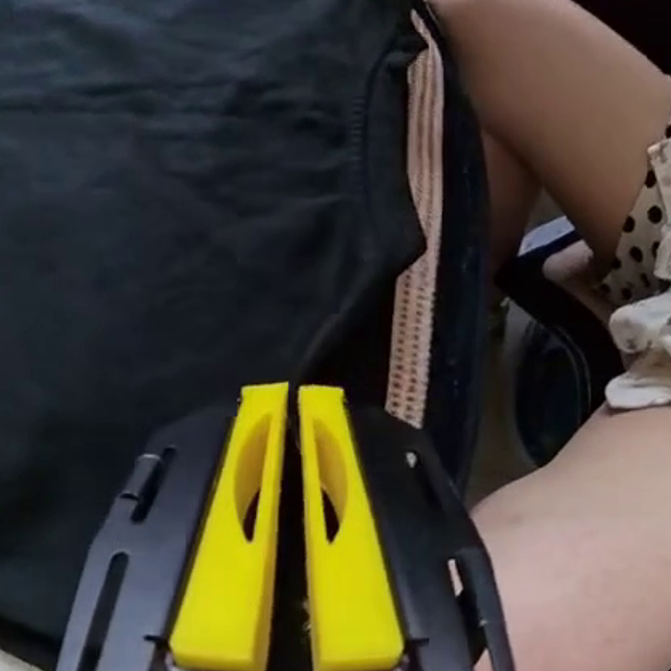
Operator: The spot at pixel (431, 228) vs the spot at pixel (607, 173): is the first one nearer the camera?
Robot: Yes.
